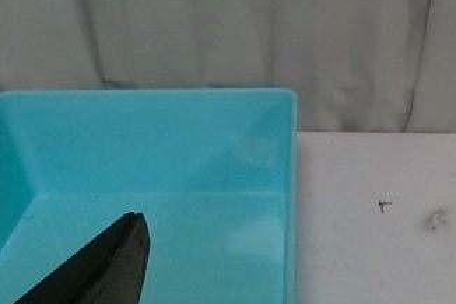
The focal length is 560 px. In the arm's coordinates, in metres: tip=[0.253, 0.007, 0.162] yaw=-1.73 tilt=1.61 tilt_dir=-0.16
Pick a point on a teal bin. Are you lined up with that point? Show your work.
Teal bin: pixel (209, 273)
Where the gripper would land, going straight down: below the image
Gap right in the image ≈ -0.079 m
Gap up in the image ≈ 0.229 m
Image right, in the arm's axes = (cos(yaw), sin(yaw)) = (cos(-1.73), sin(-1.73)) = (-0.159, -0.987)
Image up, in the arm's axes = (-sin(yaw), cos(yaw)) = (0.987, -0.159)
Move = gap right * image right + gap up * image up = -0.079 * (-0.159, -0.987) + 0.229 * (0.987, -0.159) = (0.239, 0.042) m
New position = tip + move = (0.253, 0.007) + (0.239, 0.042) = (0.492, 0.049) m
Length of the move = sqrt(0.239^2 + 0.042^2) = 0.243 m
Lined up (within 0.02 m)? 0.243 >= 0.02, so no
